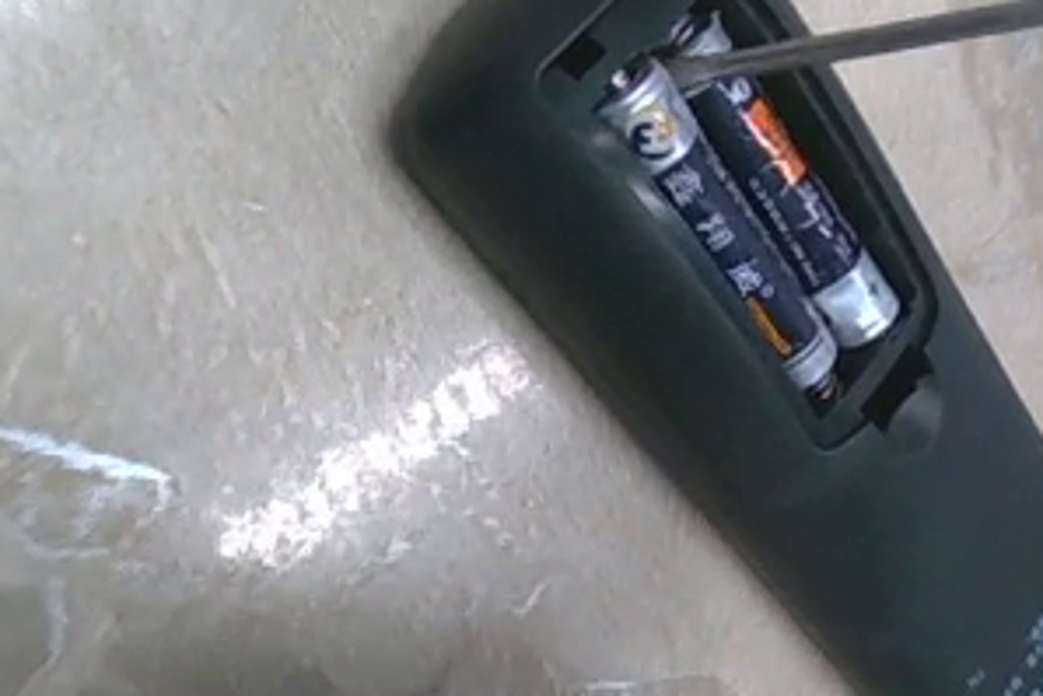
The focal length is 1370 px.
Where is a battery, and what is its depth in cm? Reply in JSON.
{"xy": [645, 110], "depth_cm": 14.5}
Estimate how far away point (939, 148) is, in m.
0.20
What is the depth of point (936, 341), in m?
0.17
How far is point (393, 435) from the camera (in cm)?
15.1
